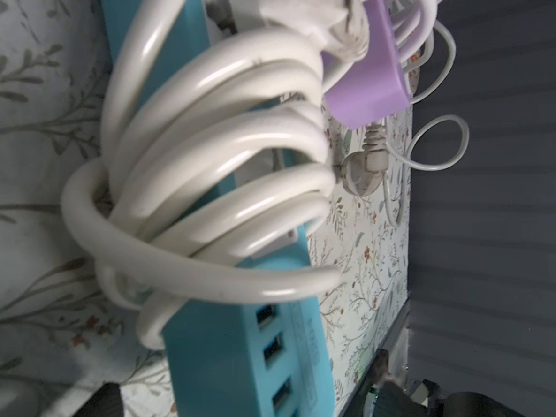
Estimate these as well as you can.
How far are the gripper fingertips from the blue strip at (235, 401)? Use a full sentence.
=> The gap from the gripper tips to the blue strip at (235, 401) is around 0.6 inches.
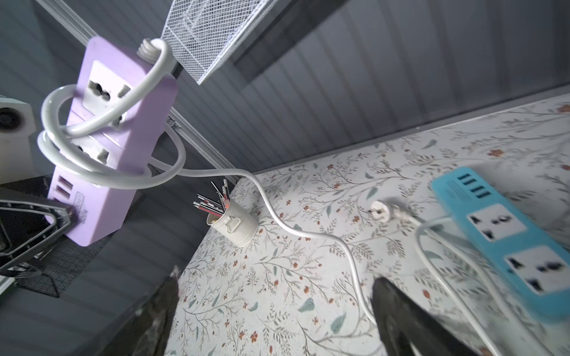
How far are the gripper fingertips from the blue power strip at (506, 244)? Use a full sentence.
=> The gap from the gripper tips to the blue power strip at (506, 244) is around 10.2 inches.
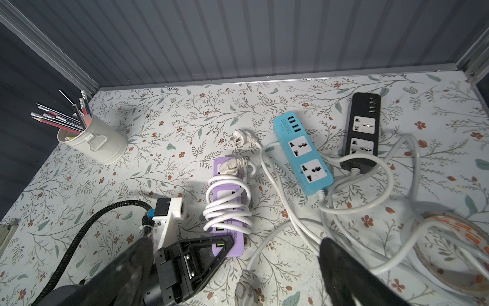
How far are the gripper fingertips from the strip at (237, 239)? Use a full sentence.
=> The gap from the gripper tips to the strip at (237, 239) is around 7.1 inches.
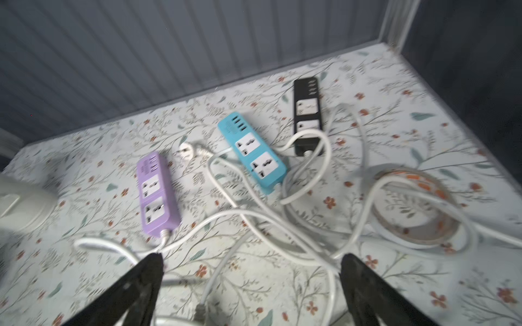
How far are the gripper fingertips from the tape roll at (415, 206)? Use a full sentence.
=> The gap from the gripper tips to the tape roll at (415, 206) is around 10.1 inches.
